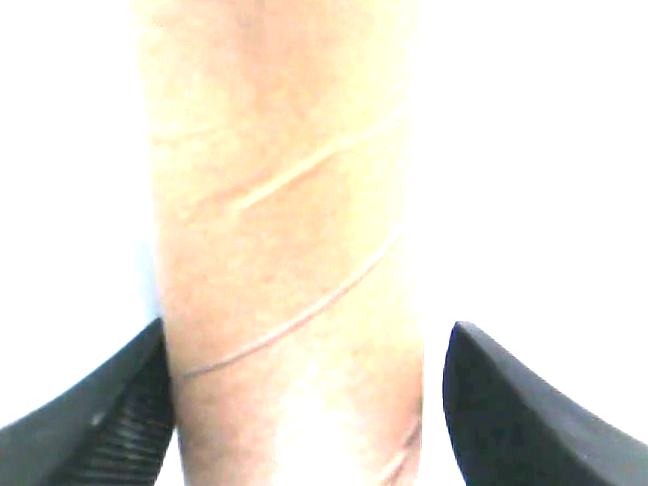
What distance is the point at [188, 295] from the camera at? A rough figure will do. 9 centimetres
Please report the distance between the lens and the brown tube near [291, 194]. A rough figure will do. 8 centimetres
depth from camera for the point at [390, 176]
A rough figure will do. 9 centimetres
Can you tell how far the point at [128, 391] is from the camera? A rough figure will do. 9 centimetres
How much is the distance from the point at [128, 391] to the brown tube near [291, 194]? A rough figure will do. 4 centimetres
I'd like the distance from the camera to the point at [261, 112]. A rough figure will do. 8 centimetres
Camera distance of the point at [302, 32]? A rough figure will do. 8 centimetres
